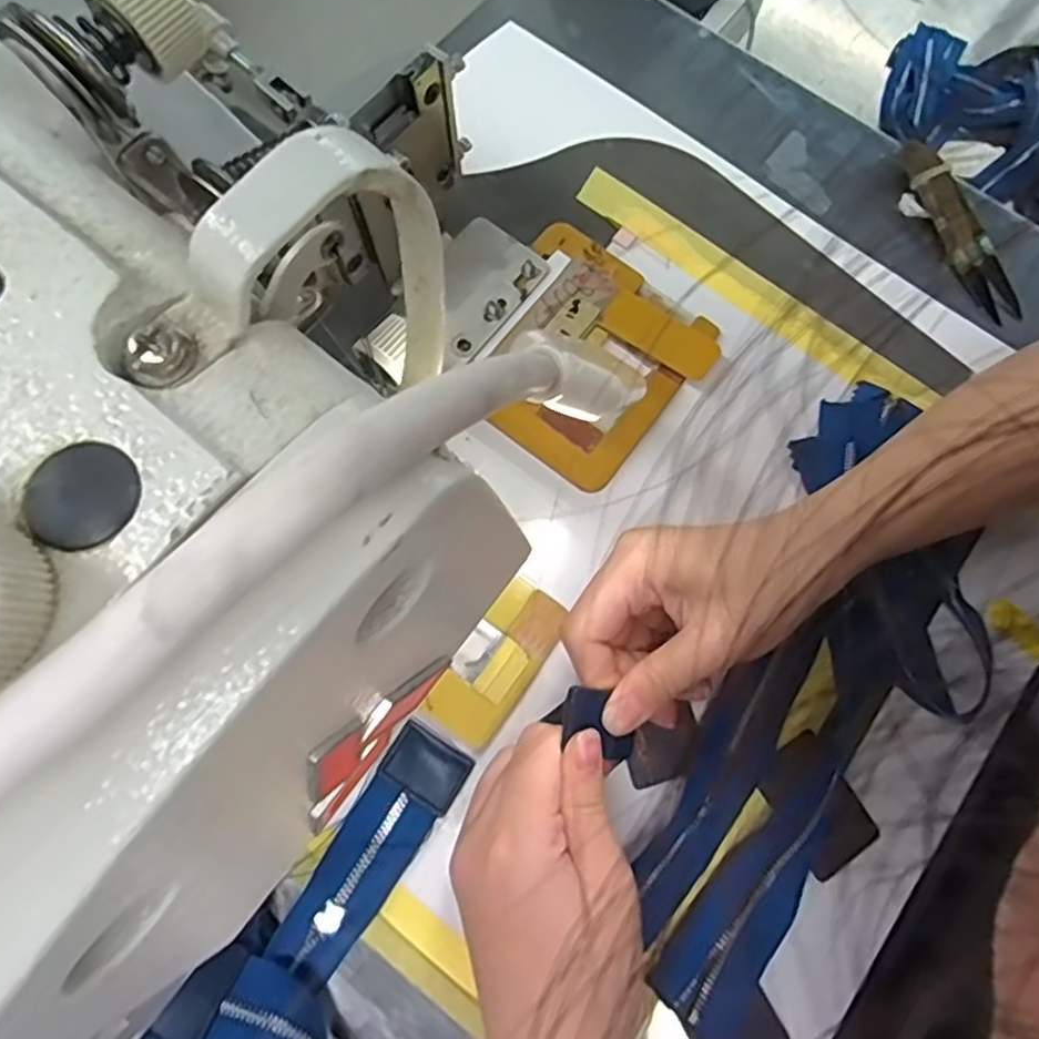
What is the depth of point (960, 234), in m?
0.391
